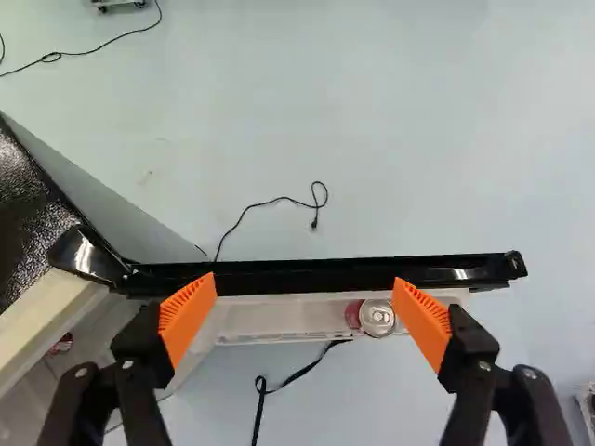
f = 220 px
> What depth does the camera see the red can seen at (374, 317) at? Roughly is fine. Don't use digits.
Twelve inches.
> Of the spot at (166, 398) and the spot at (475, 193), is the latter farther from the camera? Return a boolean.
True
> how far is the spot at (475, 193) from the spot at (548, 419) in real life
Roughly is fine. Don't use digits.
Fifty-eight inches.
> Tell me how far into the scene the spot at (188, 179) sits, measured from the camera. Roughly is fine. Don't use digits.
Forty-nine inches.
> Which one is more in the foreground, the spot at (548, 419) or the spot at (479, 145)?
The spot at (548, 419).
